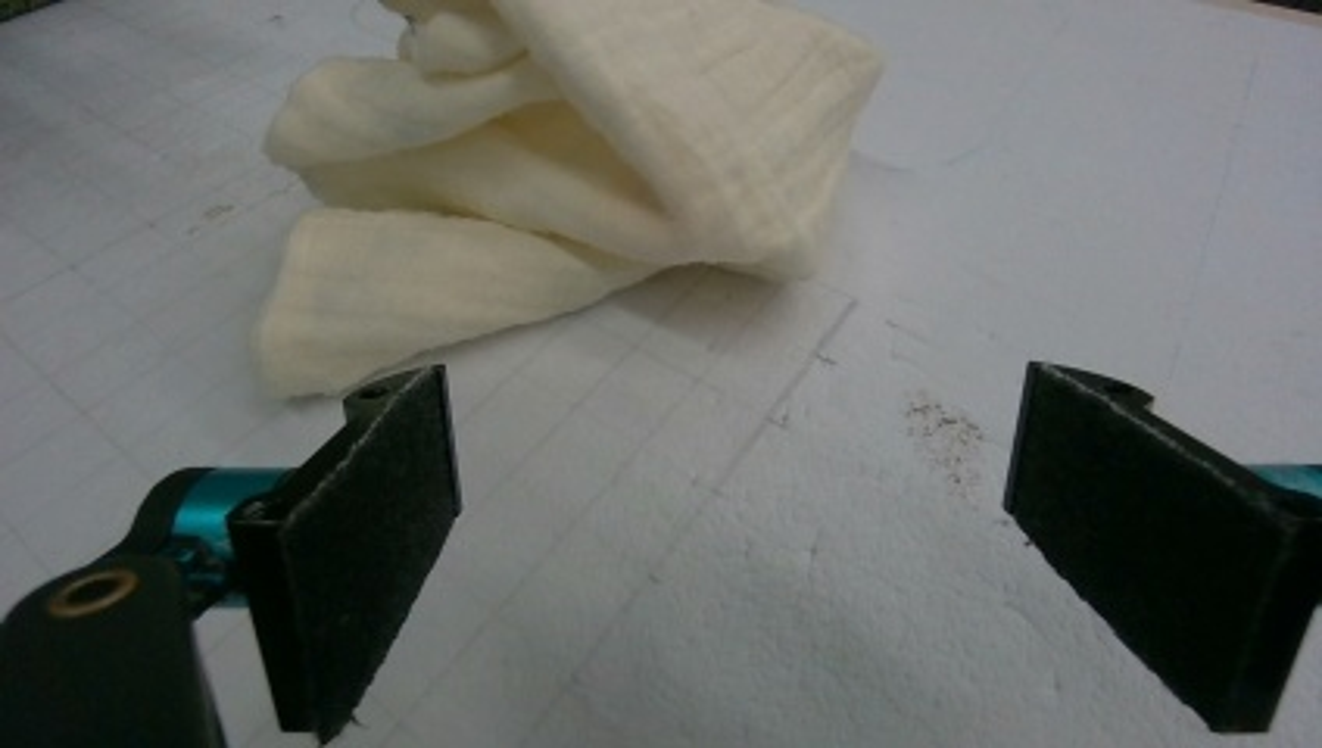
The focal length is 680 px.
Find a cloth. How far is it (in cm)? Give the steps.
Location: (478, 225)
Edges: (319, 197), (834, 197)
Span in pixels = 834 - 319 = 515 px
Physical span ≈ 13.9 cm
Depth = focal length × physical span / span in pixels = 680 × 13.9 / 515 = 18.4 cm
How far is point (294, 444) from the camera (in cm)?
15.8
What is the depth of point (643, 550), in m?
0.14
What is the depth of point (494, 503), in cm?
14.8
